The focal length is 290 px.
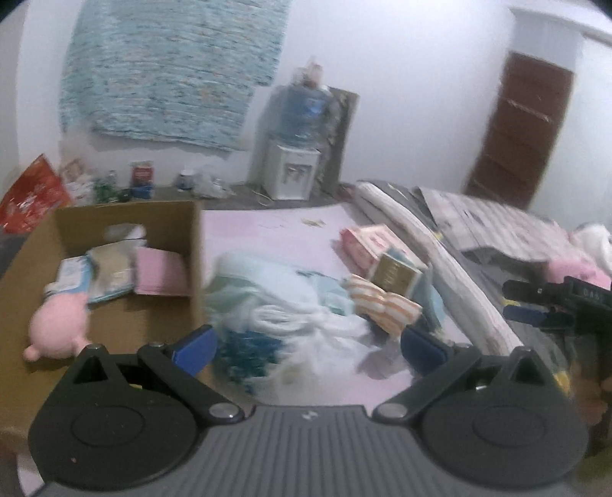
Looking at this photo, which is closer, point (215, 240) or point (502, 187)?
point (215, 240)

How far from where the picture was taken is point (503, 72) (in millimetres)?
1978

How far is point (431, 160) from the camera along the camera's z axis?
2.32 meters

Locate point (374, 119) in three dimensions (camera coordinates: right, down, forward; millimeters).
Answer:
(481, -1050, 1894)

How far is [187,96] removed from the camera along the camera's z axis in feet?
4.50

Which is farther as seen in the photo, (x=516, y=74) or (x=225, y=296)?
(x=516, y=74)

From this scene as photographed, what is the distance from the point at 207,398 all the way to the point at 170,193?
1827mm

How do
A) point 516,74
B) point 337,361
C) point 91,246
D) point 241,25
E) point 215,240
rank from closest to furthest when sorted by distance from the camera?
point 337,361 < point 91,246 < point 215,240 < point 241,25 < point 516,74

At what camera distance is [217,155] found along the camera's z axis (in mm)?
1694

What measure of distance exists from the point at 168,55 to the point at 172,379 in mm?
1787

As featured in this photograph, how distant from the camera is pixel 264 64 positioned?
1.42 m

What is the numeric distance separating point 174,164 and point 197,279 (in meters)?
1.64

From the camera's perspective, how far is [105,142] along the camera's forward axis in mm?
1299

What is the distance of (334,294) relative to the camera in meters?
0.38

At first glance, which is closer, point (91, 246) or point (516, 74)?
point (91, 246)

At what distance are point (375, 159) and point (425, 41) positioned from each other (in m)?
1.11

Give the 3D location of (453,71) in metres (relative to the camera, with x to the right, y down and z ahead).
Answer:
(1.236, -1.635, 1.840)

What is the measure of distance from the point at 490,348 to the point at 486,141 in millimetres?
2858

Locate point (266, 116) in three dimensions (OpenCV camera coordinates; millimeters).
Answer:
(-269, -926, 1655)

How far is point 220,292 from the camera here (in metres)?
0.33

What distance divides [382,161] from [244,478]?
2.35 m

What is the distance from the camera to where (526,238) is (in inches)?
29.40

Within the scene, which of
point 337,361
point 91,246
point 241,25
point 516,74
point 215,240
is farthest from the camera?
point 516,74
